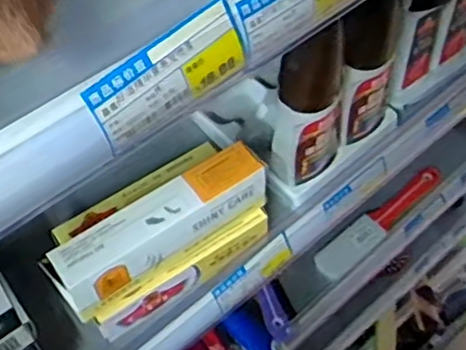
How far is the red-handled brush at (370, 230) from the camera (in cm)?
72.3
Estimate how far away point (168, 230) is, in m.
0.385
